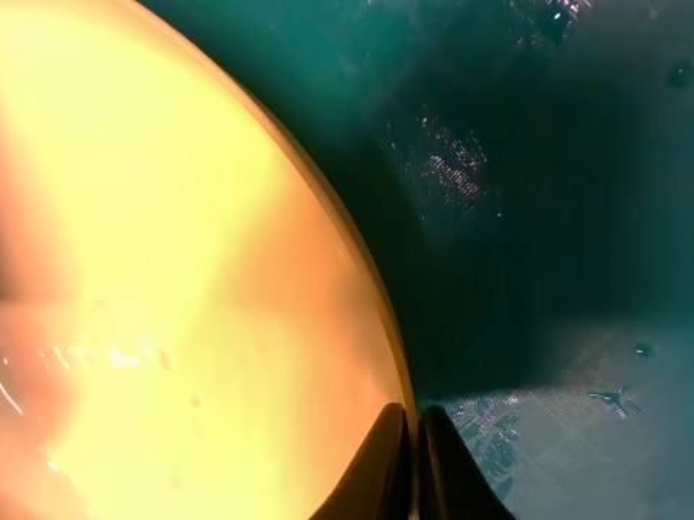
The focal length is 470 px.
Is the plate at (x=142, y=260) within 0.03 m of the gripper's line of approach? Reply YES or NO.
NO

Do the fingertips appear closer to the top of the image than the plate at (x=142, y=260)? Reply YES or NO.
NO

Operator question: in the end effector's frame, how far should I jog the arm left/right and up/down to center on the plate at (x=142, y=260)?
0.066 m to the left and 0.023 m up

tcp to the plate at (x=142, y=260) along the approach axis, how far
0.031 m

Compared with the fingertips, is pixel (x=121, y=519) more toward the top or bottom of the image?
bottom

